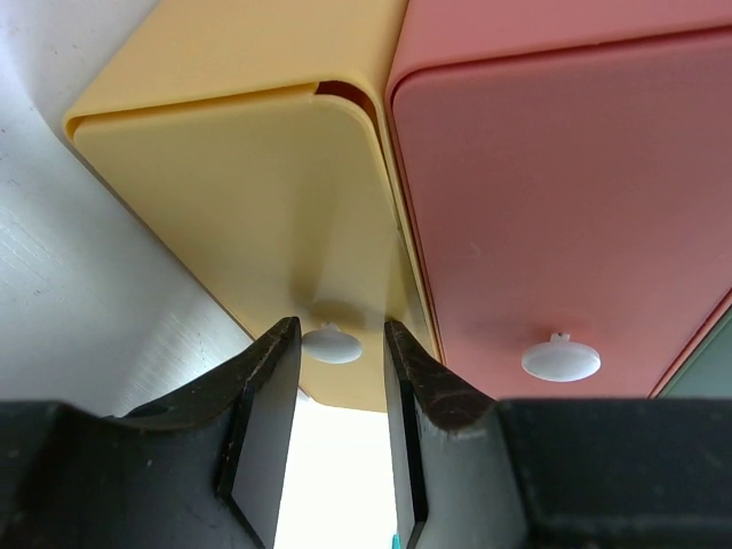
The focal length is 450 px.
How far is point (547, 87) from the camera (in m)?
0.068
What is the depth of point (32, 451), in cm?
3.9
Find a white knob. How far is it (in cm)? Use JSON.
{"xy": [561, 359], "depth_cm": 13.0}
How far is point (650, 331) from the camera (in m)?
0.118
